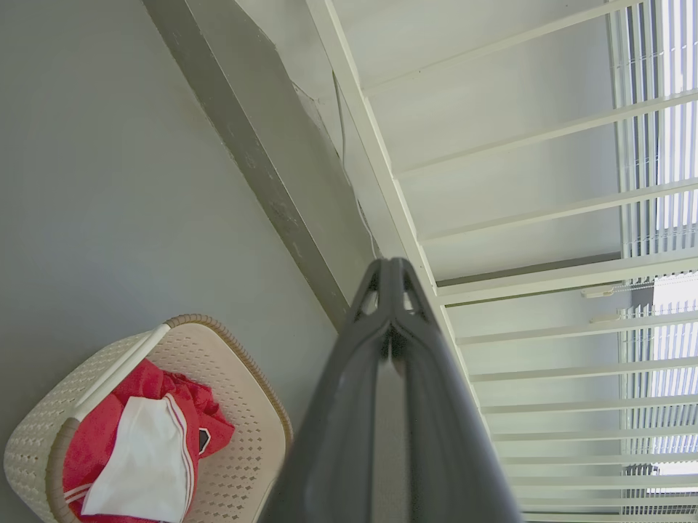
The depth of the basket near (232, 378) is 0.495 meters.
Of point (158, 364) and point (672, 168), the one in front from the camera's view is point (158, 364).
Checking point (515, 171) against point (304, 197), the one with less depth is point (304, 197).
The range from the camera to point (177, 54) is 0.630 meters.
Seen from the camera, point (300, 274) lies at a depth of 0.867 meters.
The z-distance from the camera to point (44, 24) is 0.450 meters.
A straight line from point (672, 168) to the basket near (232, 378) would be 0.965 meters long.
